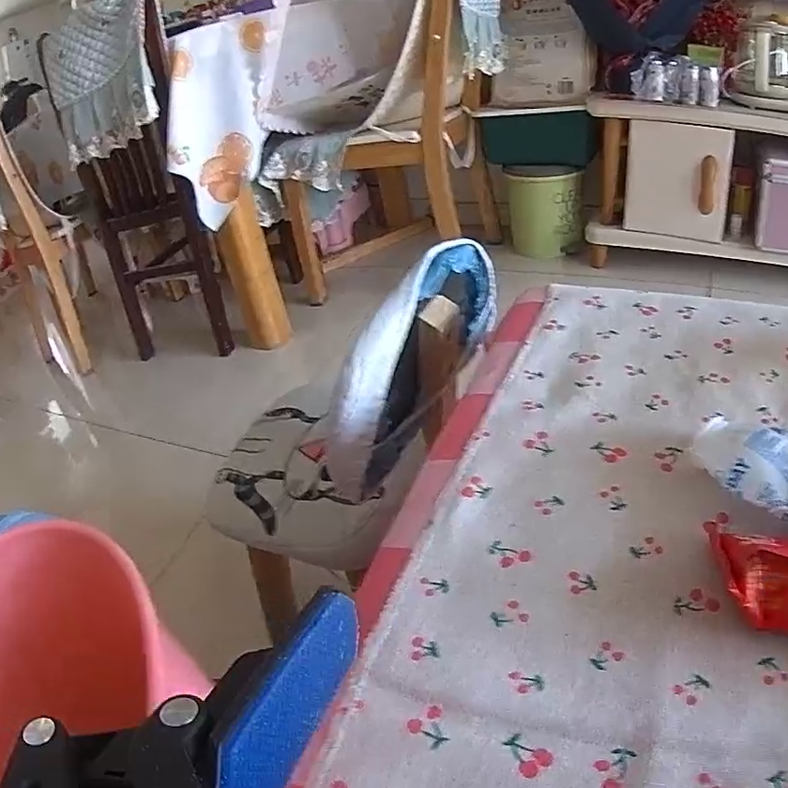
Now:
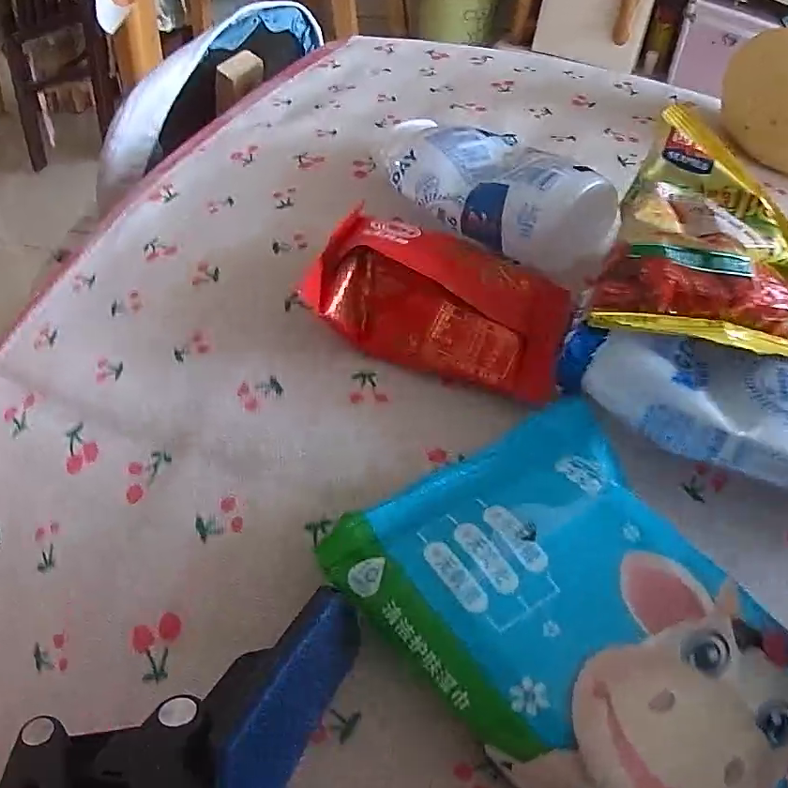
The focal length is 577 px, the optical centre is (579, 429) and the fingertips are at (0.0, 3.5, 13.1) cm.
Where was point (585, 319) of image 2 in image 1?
out of view
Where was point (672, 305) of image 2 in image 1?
out of view
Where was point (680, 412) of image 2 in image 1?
out of view
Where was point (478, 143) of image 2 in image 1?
[782, 445]
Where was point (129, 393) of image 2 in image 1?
[562, 702]
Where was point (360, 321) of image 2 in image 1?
[762, 614]
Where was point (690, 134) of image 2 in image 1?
out of view
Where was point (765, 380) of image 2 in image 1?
out of view
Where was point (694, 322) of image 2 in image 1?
out of view
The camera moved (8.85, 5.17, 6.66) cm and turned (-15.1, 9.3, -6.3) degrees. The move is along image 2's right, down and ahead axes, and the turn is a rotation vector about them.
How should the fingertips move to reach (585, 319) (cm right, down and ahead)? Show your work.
In image 1: out of view, so can't triangulate
Depth ≈ 14.0 cm
Right of the camera = (x - centre x) × depth / focal length = (585 - 579) × 14.0 / 577 = 0.1 cm
Down from the camera = (y - centre y) × depth / focal length = (319 - 429) × 14.0 / 577 = -2.7 cm
From the fingertips = (right, down, depth) - fingertips = (0.1, -2.7, 14.0) - (0.0, 3.5, 13.1) = (0.1, -6.2, 0.9) cm
Between the fingers? no
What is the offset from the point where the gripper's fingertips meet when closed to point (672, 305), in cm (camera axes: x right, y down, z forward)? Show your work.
In image 1: out of view, so can't triangulate
Depth ≈ 14.0 cm
Right of the camera = (x - centre x) × depth / focal length = (672 - 579) × 14.0 / 577 = 2.3 cm
Down from the camera = (y - centre y) × depth / focal length = (305 - 429) × 14.0 / 577 = -3.0 cm
From the fingertips = (right, down, depth) - fingertips = (2.3, -3.0, 14.0) - (0.0, 3.5, 13.1) = (2.3, -6.5, 0.9) cm
Between the fingers? no
